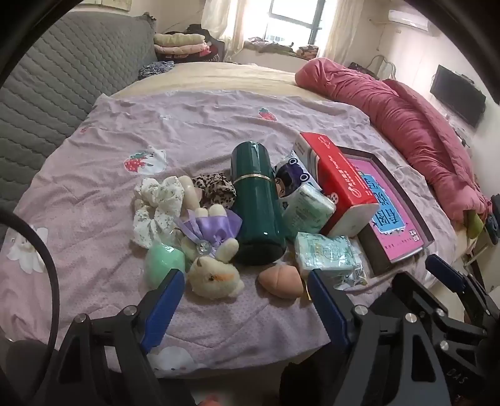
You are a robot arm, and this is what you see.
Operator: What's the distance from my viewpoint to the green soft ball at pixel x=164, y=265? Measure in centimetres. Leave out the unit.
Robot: 18.0
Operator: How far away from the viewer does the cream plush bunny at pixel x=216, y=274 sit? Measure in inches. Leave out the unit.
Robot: 7.1
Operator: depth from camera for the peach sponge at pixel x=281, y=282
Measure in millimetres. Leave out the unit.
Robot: 199
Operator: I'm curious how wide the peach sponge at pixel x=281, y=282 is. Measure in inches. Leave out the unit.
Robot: 1.7
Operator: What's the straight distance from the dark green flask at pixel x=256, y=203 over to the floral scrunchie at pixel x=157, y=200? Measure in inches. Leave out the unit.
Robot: 4.8
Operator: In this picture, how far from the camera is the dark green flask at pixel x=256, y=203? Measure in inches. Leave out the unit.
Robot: 8.8
